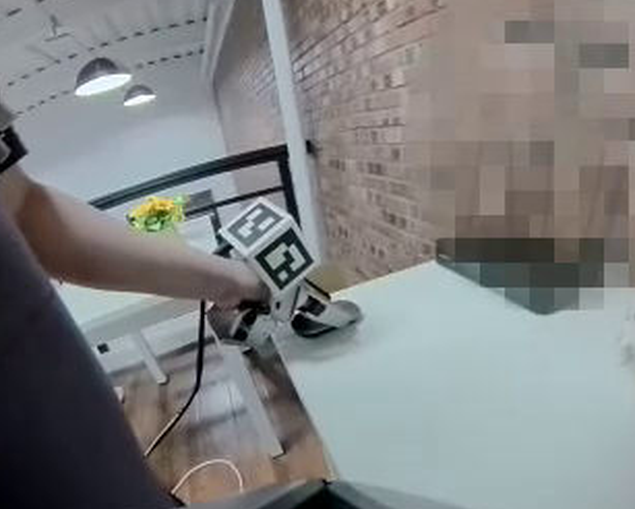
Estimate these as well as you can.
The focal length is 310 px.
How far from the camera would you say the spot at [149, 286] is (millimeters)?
308
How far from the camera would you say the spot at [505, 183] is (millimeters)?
678
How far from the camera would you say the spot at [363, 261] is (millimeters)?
1576
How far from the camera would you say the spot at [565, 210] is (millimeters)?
540
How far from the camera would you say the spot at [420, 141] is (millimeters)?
942
